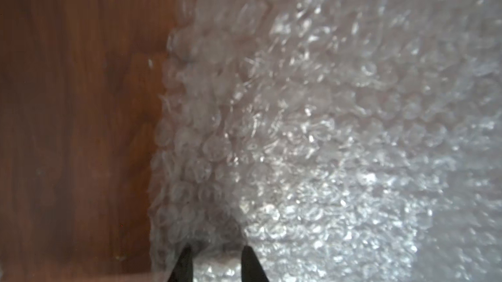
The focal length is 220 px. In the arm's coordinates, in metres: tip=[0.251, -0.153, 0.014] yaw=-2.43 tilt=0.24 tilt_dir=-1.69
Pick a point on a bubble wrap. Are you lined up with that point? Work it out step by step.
Bubble wrap: pixel (348, 137)
Where the gripper would land: (221, 249)
Error right in the picture ≈ 0.049 m
Error up in the picture ≈ 0.048 m
Picture right, in the arm's axes = (cos(yaw), sin(yaw)) = (cos(-2.43), sin(-2.43)) = (-0.757, -0.653)
Picture up, in the arm's axes = (-sin(yaw), cos(yaw)) = (0.653, -0.757)
Move = error right × picture right + error up × picture up = 0.049 × (-0.757, -0.653) + 0.048 × (0.653, -0.757) = (-0.006, -0.068) m
Goal = tip + move = (0.251, -0.153) + (-0.006, -0.068) = (0.245, -0.221) m
Length of the move = √((-0.006)² + (-0.068)²) = 0.068 m
Lined up (within 0.02 m)? 0.068 ≥ 0.02, so no
